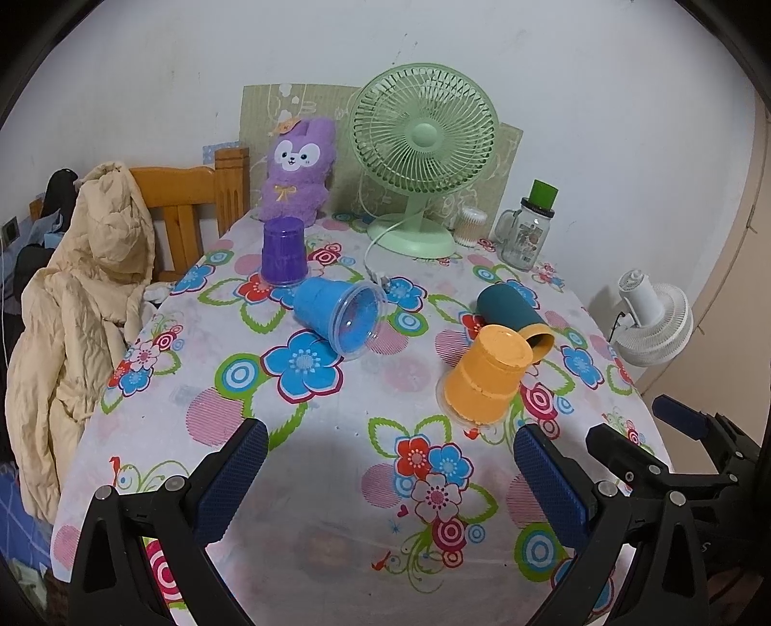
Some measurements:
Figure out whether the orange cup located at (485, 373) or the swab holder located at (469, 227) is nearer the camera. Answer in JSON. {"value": "orange cup"}
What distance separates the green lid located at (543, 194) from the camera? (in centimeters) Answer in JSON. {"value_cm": 46.2}
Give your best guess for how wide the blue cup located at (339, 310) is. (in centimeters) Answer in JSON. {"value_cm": 9.3}
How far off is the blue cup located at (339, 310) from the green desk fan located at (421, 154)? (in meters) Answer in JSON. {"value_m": 0.260}
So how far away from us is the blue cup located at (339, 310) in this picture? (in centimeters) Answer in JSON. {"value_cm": 26.7}
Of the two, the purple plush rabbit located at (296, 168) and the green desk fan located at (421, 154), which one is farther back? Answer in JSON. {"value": "purple plush rabbit"}
